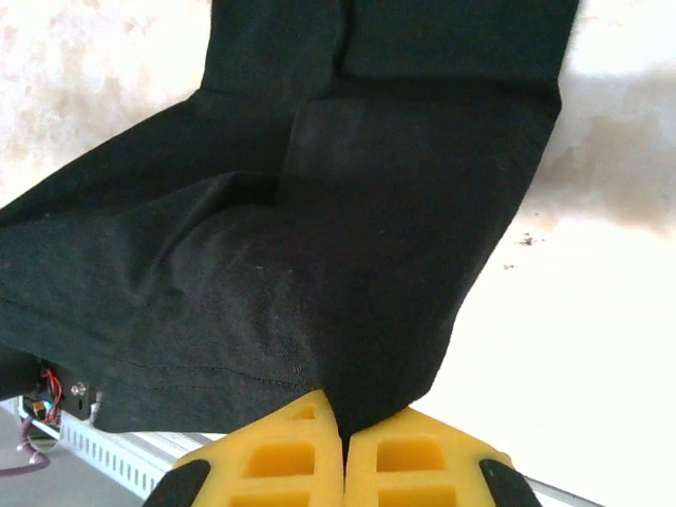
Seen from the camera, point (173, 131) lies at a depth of 0.292 m.
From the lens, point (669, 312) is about 0.195 m away.
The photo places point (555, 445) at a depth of 0.221 m.
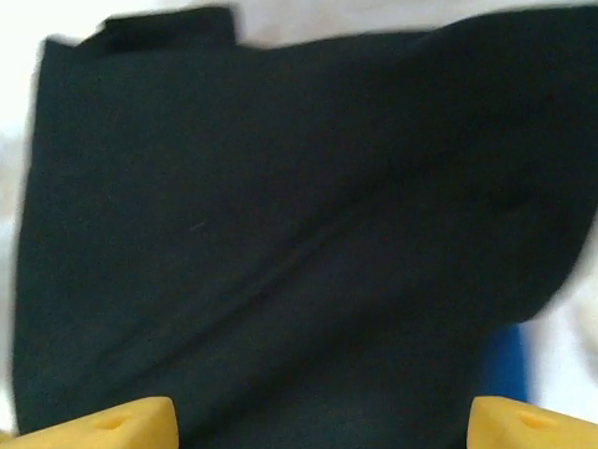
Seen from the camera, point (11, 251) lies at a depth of 0.346 m.
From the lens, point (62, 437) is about 0.075 m away.
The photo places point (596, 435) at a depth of 0.071 m.
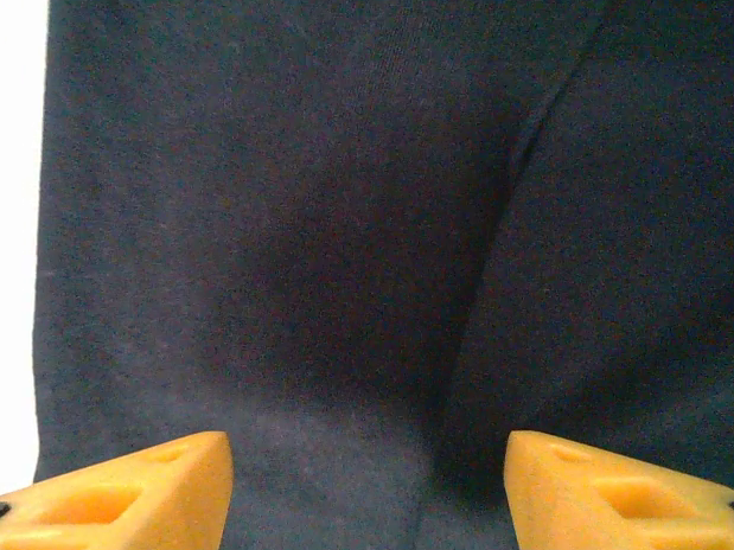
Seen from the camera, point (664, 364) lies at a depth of 0.099 m.
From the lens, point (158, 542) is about 0.063 m away.
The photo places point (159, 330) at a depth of 0.119 m.
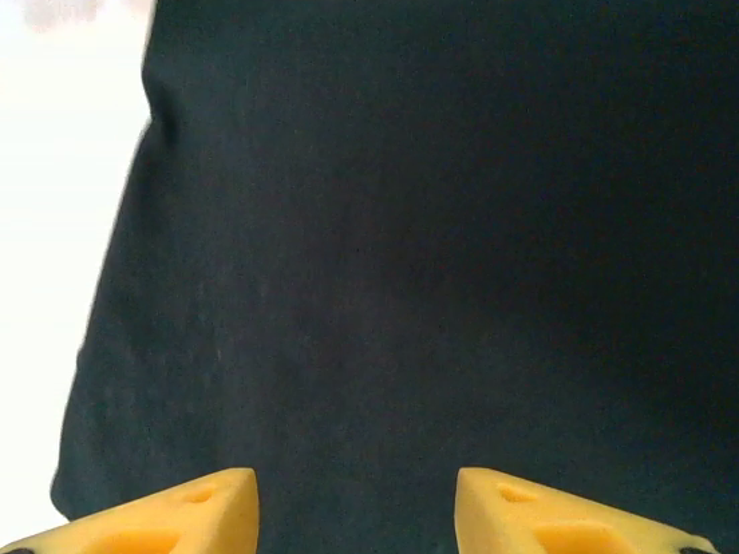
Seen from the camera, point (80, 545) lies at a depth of 0.063 m.
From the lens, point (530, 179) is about 0.154 m away.
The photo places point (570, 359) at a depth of 0.148 m.
